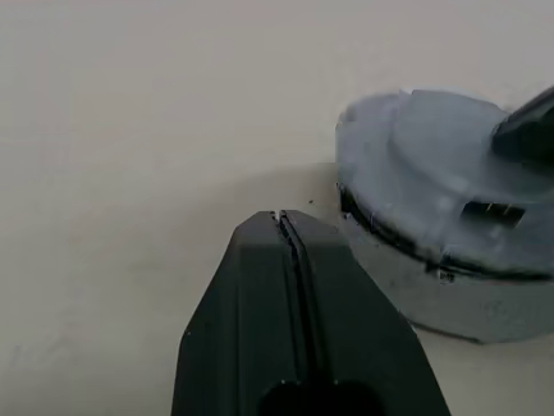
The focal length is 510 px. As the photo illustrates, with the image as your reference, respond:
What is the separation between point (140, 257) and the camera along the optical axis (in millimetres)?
177

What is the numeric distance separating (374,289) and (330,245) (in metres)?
0.011

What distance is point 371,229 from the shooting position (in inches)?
6.26

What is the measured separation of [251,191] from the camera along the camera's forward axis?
21.1 cm

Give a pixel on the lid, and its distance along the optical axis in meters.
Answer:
(471, 190), 0.151 meters

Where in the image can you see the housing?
[479,293]

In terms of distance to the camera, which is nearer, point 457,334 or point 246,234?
point 246,234

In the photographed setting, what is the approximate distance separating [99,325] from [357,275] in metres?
0.107

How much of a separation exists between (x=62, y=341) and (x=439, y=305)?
11.2 cm

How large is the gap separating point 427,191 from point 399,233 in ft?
0.055

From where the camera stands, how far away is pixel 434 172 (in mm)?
156

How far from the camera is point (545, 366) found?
0.150 metres

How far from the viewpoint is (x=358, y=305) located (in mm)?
68

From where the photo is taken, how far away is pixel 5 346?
0.477 ft

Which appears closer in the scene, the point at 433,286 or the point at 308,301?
the point at 308,301

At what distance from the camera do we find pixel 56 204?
7.84 inches

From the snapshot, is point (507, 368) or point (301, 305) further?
point (507, 368)

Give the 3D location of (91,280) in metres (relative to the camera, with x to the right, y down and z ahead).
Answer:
(-0.063, 0.025, 0.167)

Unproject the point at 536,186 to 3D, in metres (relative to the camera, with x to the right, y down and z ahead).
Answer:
(0.077, -0.007, 0.156)
